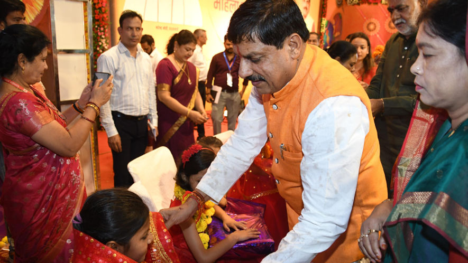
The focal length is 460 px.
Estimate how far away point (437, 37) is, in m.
1.37
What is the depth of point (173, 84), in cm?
333.0
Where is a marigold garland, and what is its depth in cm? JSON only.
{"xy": [203, 216], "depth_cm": 217.0}
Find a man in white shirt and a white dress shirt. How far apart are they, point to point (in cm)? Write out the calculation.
Man in white shirt: pixel (127, 97), depth ~ 308.0 cm
White dress shirt: pixel (128, 86), depth ~ 308.7 cm
Offset across the image ~ 7.6 cm
Depth offset = 308.7 - 308.0 = 0.7 cm
Distance = sqrt(offset across the image**2 + depth offset**2) = sqrt(7.6**2 + 0.7**2) = 7.6 cm
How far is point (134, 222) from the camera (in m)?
1.74
